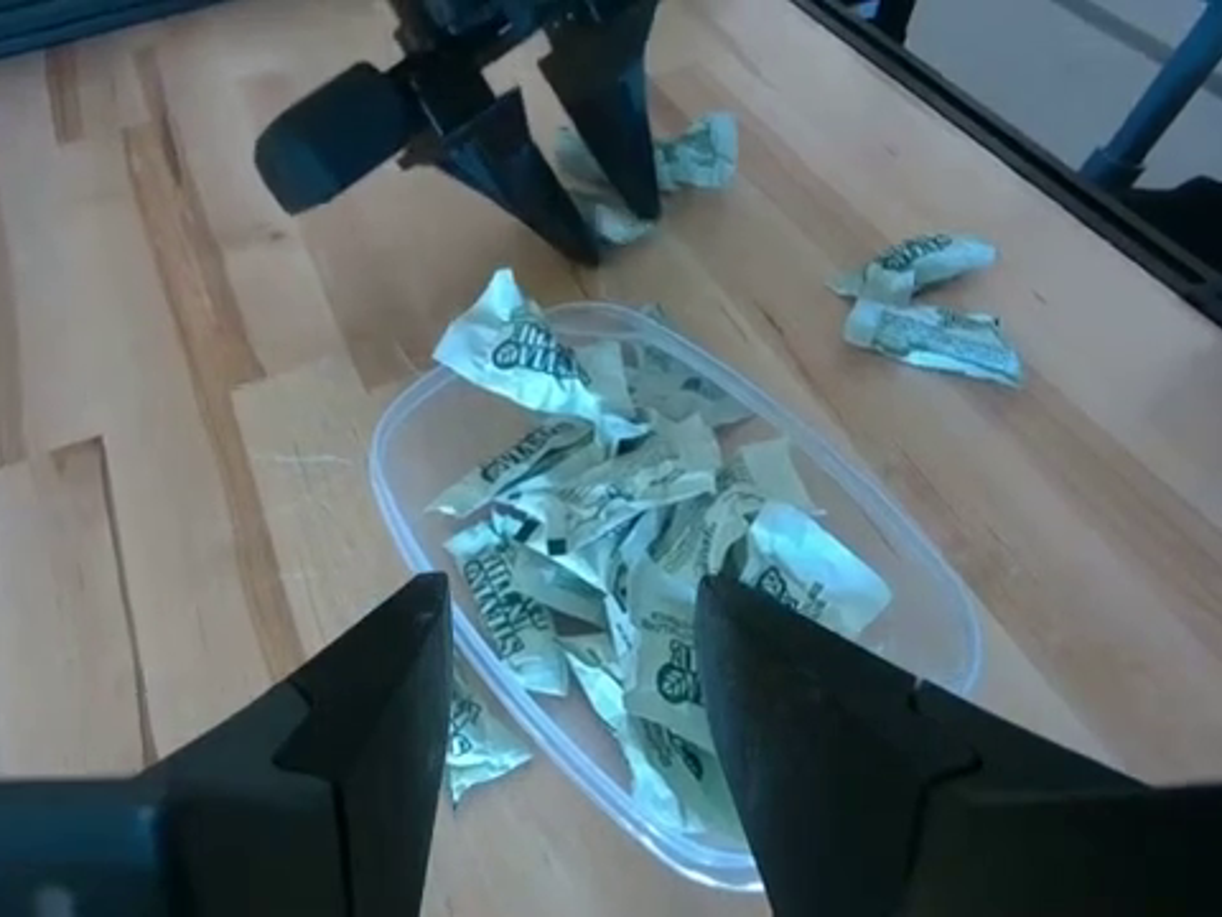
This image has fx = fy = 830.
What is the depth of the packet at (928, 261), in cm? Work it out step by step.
Actual size ≈ 4.8 cm
Opposite edges: (851, 297), (976, 239)
Apparent size = √((976 − 851)² + (297 − 239)²) = 138 px
Distance = focal length × actual size ÷ apparent size = 830 × 4.8 ÷ 138 = 28.9 cm
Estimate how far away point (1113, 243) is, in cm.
30.2
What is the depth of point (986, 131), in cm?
34.4
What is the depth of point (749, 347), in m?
0.283
